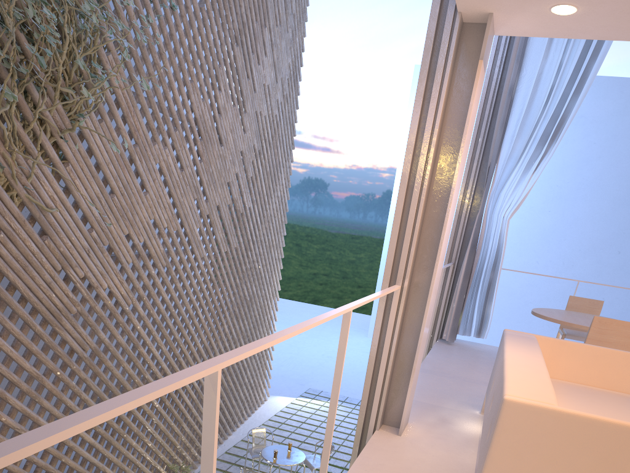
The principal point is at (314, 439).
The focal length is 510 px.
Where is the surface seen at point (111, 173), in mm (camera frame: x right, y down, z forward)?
(-965, -1262, 2396)

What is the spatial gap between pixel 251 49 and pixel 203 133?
95 centimetres

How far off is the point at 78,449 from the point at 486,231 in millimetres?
2672

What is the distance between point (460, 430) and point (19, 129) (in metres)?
1.94

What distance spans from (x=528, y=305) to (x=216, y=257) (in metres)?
6.75

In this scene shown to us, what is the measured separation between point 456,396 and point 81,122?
1.95m

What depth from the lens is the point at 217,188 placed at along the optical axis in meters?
3.52

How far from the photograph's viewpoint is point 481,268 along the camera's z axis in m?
3.17

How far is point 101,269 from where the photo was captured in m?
2.46

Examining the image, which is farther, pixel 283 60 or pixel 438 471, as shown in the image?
pixel 283 60

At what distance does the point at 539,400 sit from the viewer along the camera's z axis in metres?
1.10

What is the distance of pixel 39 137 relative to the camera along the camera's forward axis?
1886mm

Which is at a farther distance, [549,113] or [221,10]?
[221,10]

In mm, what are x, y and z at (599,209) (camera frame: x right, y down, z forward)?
(4477, -3623, 7964)

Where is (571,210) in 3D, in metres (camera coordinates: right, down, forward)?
(4.10, -3.67, 8.09)

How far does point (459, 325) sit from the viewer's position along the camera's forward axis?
129 inches

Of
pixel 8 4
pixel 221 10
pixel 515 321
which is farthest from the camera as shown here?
pixel 515 321

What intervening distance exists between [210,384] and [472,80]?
1.34 m

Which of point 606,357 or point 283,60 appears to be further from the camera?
point 283,60

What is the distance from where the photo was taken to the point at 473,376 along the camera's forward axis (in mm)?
2610

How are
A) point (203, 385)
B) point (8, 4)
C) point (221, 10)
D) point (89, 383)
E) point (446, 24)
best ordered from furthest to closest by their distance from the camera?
point (203, 385) → point (221, 10) → point (89, 383) → point (8, 4) → point (446, 24)

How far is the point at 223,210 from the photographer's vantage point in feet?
12.1

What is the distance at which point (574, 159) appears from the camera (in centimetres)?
785
